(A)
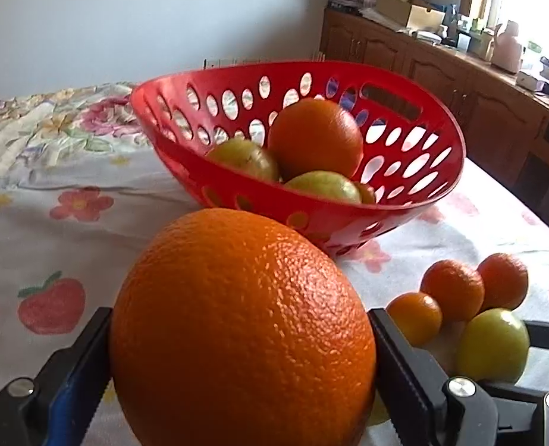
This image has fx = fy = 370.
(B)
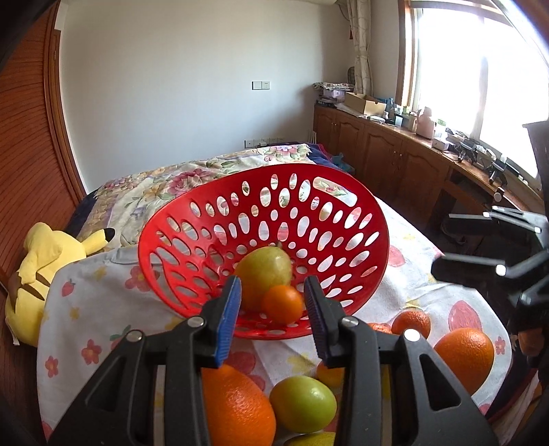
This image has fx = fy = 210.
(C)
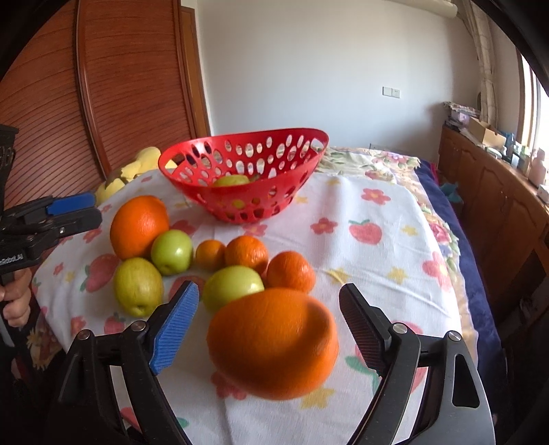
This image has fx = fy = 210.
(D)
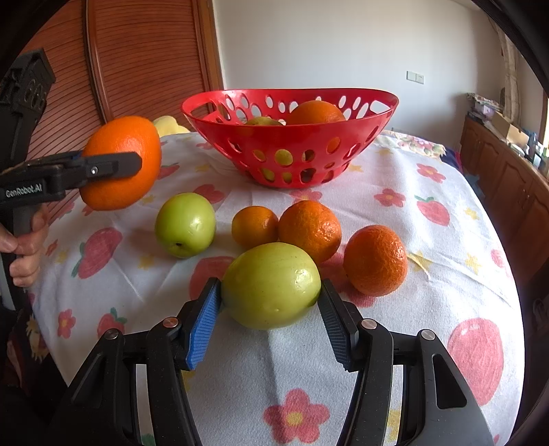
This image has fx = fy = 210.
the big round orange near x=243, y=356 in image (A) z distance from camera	7.1cm
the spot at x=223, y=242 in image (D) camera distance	17.8cm
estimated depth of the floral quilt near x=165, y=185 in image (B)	99.1cm
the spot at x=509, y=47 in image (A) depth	122.8cm
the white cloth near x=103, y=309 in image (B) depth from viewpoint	19.7cm
